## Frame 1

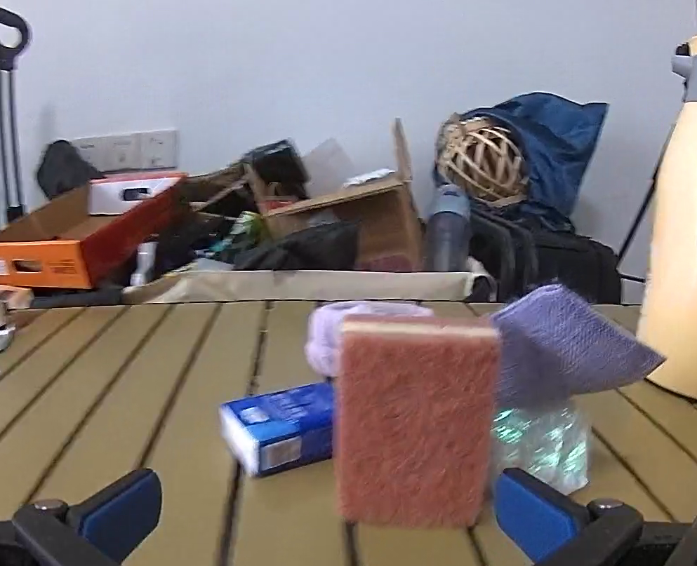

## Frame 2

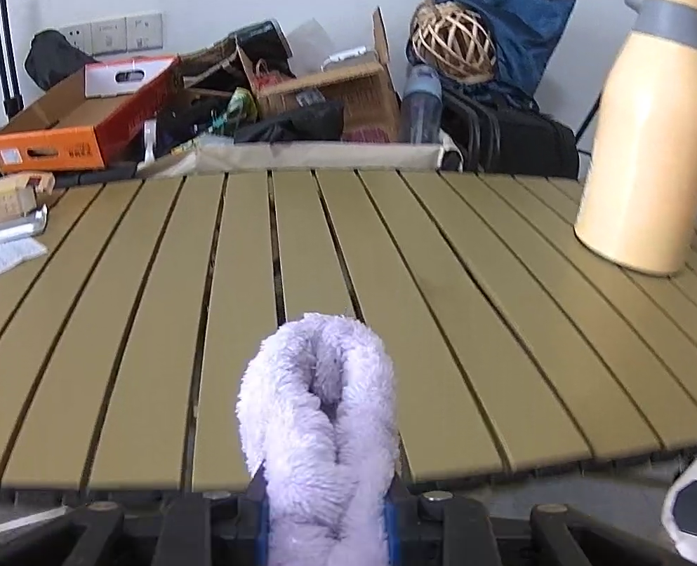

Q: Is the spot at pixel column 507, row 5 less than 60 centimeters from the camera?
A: no
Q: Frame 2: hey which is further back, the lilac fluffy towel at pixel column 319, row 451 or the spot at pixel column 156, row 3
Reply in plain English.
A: Looking at the lilac fluffy towel at pixel column 319, row 451 and the spot at pixel column 156, row 3, the one further back is the spot at pixel column 156, row 3.
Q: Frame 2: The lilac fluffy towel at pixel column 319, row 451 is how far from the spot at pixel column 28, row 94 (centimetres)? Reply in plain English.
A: Measured in 3D, the distance from the spot at pixel column 28, row 94 to the lilac fluffy towel at pixel column 319, row 451 is 128.6 centimeters.
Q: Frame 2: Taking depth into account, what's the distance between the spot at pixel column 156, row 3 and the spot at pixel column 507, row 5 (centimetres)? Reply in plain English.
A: distance from the spot at pixel column 156, row 3 to the spot at pixel column 507, row 5 is roughly 79.5 centimeters
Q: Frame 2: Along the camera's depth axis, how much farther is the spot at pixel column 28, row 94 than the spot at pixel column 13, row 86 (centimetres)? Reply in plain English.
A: Measured from the camera, the spot at pixel column 28, row 94 sits behind the spot at pixel column 13, row 86 by 16.5 centimeters.
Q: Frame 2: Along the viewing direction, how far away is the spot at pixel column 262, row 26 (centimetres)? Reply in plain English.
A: From where the picture was taken, the spot at pixel column 262, row 26 is about 98.2 centimeters away.
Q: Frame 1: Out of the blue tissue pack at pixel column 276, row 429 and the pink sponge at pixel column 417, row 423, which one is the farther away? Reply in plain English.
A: As for the blue tissue pack at pixel column 276, row 429 and the pink sponge at pixel column 417, row 423, the farther away is the blue tissue pack.
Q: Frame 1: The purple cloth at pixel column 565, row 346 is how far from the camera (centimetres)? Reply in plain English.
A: The camera sees the purple cloth at pixel column 565, row 346 at a depth of 22.4 centimeters.
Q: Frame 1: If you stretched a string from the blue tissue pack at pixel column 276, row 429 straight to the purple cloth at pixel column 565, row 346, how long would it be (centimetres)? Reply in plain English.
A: A string stretched from the blue tissue pack at pixel column 276, row 429 to the purple cloth at pixel column 565, row 346 would measure 15.8 centimeters.
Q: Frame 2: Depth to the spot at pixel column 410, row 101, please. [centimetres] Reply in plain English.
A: The spot at pixel column 410, row 101 lies at roughly 87.7 centimeters from the camera.
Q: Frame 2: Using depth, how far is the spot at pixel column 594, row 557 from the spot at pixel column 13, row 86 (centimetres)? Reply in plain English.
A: A straight line from the spot at pixel column 594, row 557 to the spot at pixel column 13, row 86 would be 116.9 centimeters long.
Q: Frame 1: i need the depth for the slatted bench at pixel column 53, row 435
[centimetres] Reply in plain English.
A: The distance from the camera to the slatted bench at pixel column 53, row 435 is 30.7 centimeters.
